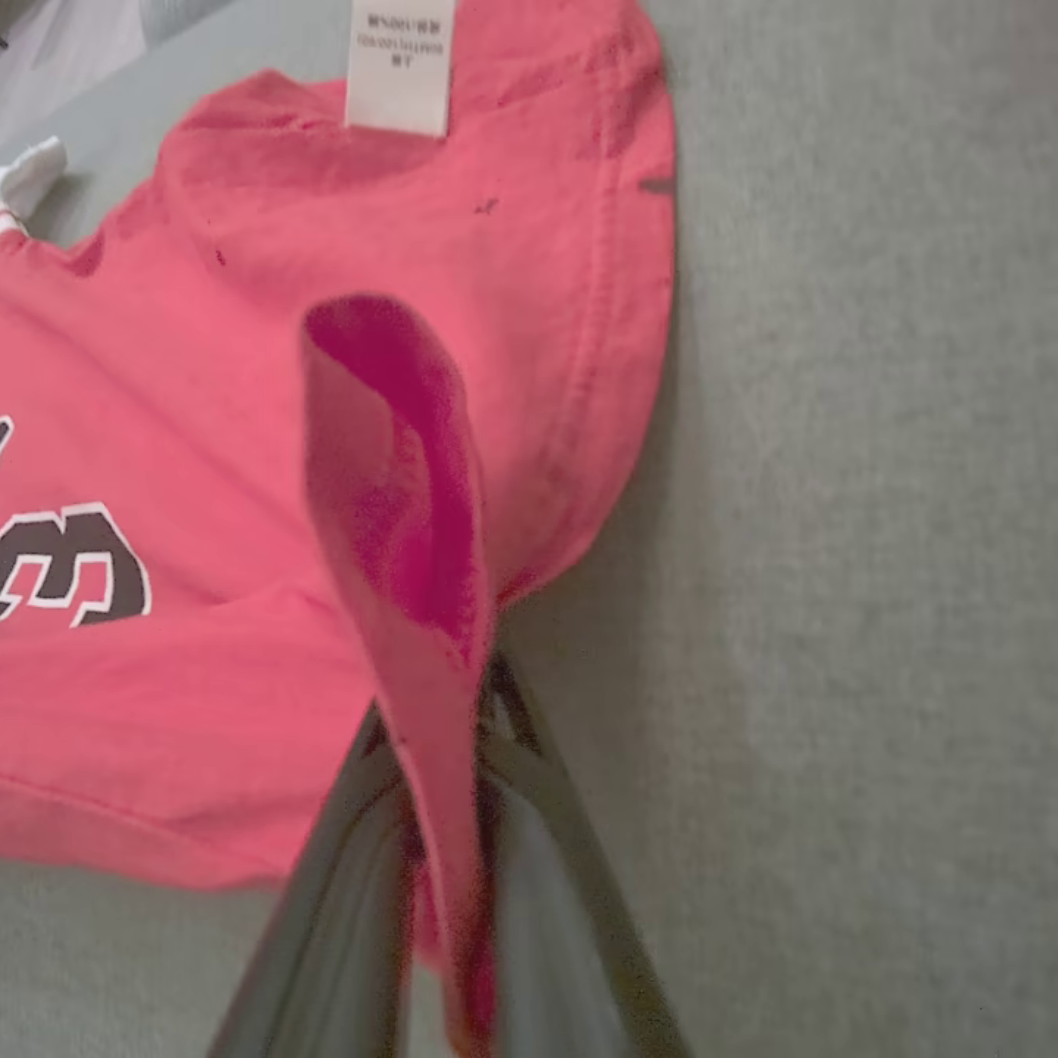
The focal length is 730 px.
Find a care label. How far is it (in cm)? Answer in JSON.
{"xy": [376, 56], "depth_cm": 18.8}
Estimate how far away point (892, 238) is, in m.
0.13
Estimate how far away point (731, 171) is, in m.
0.15
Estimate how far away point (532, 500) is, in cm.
14.2
